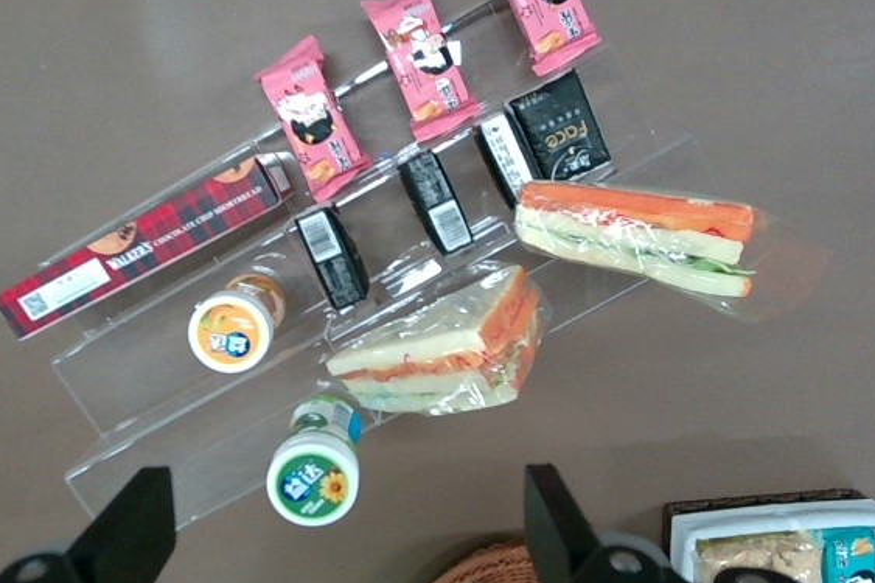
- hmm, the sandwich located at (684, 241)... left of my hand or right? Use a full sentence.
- The sandwich located at (684, 241) is positioned to the gripper's right.
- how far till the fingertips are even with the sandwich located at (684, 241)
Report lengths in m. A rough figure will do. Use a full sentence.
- The sandwich located at (684, 241) lies ahead of the gripper tips, along the gripper axis, by 0.18 metres.
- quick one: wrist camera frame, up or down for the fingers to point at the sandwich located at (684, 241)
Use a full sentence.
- For the fingers to point right at the sandwich located at (684, 241), the wrist-cam view says move up.
